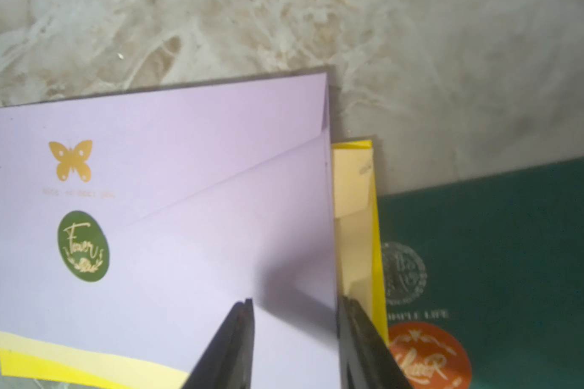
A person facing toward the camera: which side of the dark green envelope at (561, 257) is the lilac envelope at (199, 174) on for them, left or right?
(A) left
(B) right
(B)
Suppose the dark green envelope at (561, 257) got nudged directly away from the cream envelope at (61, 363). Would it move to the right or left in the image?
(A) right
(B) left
(A)
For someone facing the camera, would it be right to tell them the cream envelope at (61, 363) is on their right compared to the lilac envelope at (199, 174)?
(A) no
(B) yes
(B)
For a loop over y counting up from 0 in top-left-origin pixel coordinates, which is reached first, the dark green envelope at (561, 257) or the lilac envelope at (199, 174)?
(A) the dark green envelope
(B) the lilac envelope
(B)
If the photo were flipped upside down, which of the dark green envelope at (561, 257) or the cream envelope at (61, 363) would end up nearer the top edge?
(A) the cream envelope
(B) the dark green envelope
(A)
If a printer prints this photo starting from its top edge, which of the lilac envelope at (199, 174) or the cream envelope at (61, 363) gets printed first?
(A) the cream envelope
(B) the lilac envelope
(B)
